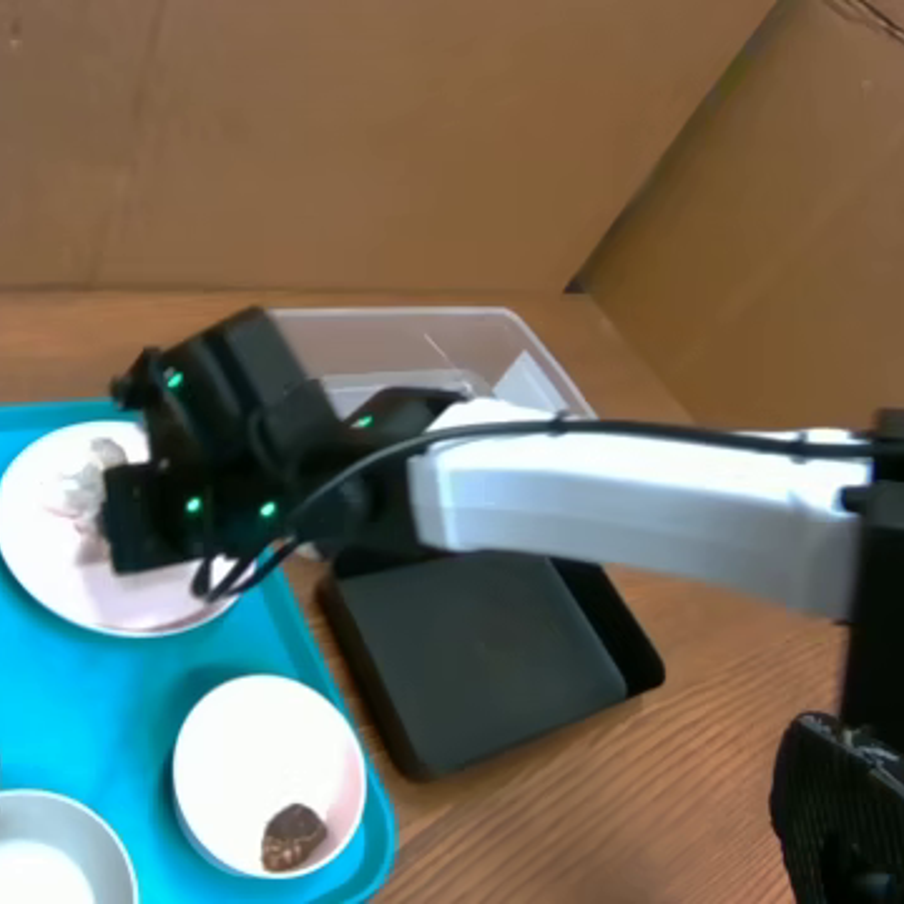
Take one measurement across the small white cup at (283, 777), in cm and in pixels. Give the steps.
Actual span ≈ 11.6 cm
Endpoints: (174, 777), (365, 777)
Apparent span = 365 - 174 = 191 px
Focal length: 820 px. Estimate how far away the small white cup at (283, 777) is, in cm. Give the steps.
Depth = focal length · actual span / apparent span = 820 · 11.6 / 191 = 49.8 cm
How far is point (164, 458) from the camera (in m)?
0.488
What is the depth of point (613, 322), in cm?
115.0
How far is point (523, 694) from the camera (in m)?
0.661
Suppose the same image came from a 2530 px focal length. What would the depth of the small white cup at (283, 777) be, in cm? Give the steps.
Depth = focal length · actual span / apparent span = 2530 · 11.6 / 191 = 153.7 cm
